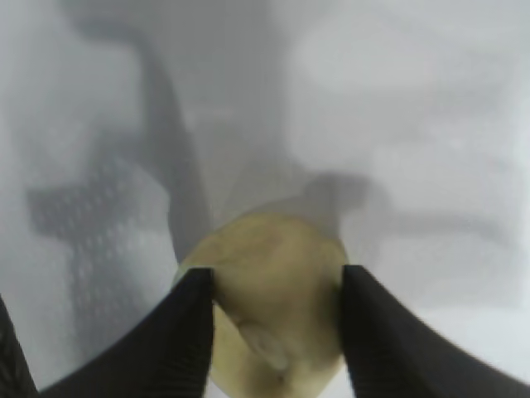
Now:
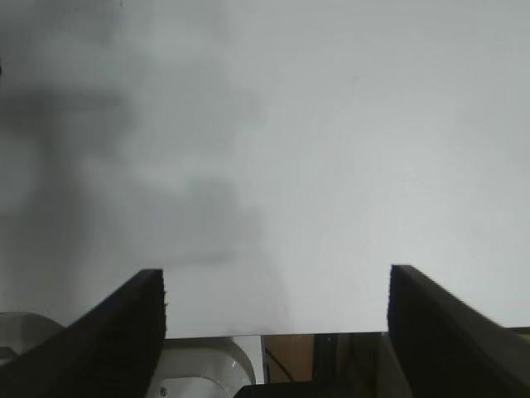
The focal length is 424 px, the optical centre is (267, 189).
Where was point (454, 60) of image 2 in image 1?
out of view
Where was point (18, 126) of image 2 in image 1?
out of view
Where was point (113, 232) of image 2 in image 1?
out of view
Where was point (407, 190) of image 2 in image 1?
out of view
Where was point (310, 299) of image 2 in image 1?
out of view
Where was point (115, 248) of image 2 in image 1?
out of view
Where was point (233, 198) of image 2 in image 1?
out of view
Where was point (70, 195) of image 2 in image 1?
out of view
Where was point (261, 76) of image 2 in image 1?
out of view
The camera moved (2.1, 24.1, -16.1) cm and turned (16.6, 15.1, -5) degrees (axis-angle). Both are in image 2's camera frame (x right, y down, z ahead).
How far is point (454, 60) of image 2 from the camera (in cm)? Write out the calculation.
In image 1: out of view, so can't triangulate
Depth by eye ≈ 32.4 cm
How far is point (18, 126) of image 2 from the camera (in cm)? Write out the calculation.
In image 1: out of view, so can't triangulate
Depth by eye ≈ 31.0 cm
